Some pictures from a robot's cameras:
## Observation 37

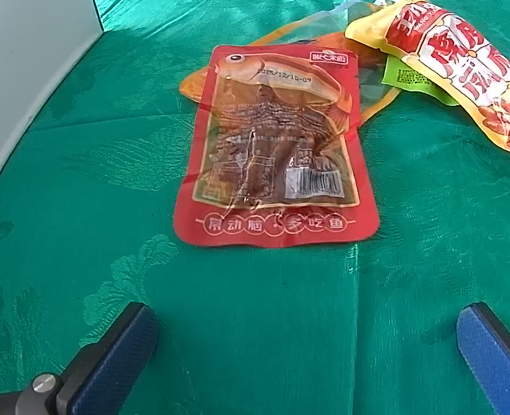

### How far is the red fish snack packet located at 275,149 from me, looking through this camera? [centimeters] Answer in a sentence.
Along the camera's viewing axis, the red fish snack packet located at 275,149 is 14.2 cm out.

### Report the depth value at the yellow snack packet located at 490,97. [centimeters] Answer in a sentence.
From the viewpoint of this photo, the yellow snack packet located at 490,97 is 13.3 cm away.

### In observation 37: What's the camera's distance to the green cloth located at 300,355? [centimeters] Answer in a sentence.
From the look of it, the green cloth located at 300,355 is 10.4 cm from the camera.

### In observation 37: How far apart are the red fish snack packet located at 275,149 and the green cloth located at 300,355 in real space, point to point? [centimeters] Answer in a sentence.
A string stretched from the red fish snack packet located at 275,149 to the green cloth located at 300,355 would measure 8.0 cm.

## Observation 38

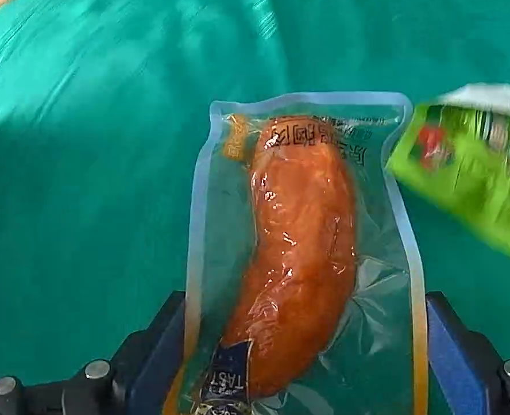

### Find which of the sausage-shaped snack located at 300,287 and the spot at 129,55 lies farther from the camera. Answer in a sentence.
Given the sausage-shaped snack located at 300,287 and the spot at 129,55, the farther one from the lens is the spot at 129,55.

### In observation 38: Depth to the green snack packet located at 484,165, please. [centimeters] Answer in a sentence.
The scene depth at the green snack packet located at 484,165 is 12.4 cm.

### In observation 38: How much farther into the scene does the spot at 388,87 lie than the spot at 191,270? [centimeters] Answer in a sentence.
The camera's distance to the spot at 388,87 is greater than its distance to the spot at 191,270 by 4.0 cm.

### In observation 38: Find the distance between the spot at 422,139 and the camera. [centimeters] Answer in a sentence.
The depth of the spot at 422,139 is 13.1 cm.

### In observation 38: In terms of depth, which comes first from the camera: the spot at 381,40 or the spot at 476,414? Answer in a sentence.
Weighing the spot at 381,40 against the spot at 476,414 for camera distance, the nearer is the spot at 476,414.

